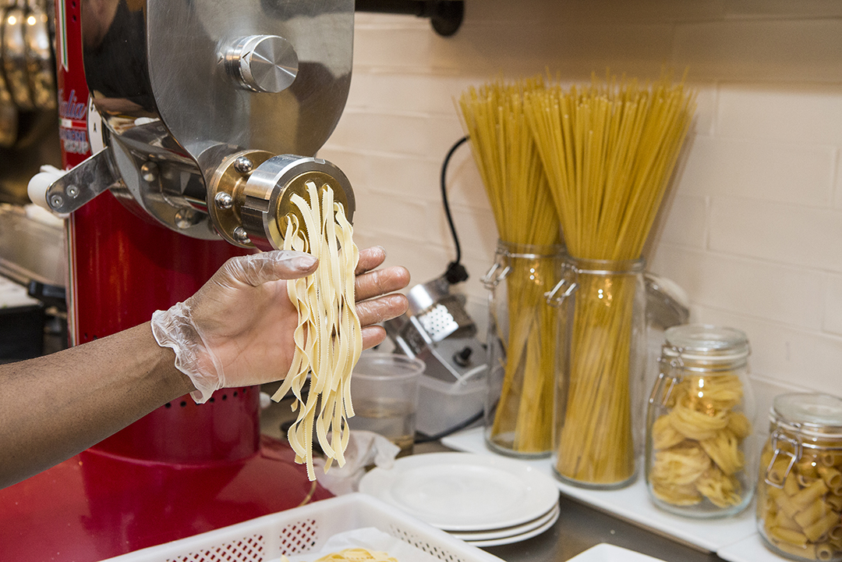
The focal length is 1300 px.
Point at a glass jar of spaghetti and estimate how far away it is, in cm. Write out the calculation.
Location: (600, 373)
Edge pixels: (596, 488), (606, 261)
Apparent size = √((606 − 596)² + (488 − 261)²) = 227 px
True size ≈ 25.4 cm
Depth = focal length × true size ÷ apparent size = 1300 × 25.4 ÷ 227 = 145.5 cm
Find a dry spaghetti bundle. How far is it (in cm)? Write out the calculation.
Location: (612, 230)
Edge pixels: (596, 483), (612, 82)
Apparent size = √((612 − 596)² + (483 − 82)²) = 401 px
True size ≈ 44.3 cm
Depth = focal length × true size ÷ apparent size = 1300 × 44.3 ÷ 401 = 143.6 cm
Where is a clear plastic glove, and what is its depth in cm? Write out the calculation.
Location: (263, 318)
Edge pixels: (161, 346), (407, 272)
Apparent size = √((407 − 161)² + (346 − 272)²) = 257 px
True size ≈ 23.5 cm
Depth = focal length × true size ÷ apparent size = 1300 × 23.5 ÷ 257 = 118.9 cm
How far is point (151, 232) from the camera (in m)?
1.36
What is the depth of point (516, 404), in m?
1.56
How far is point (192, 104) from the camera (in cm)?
117.5
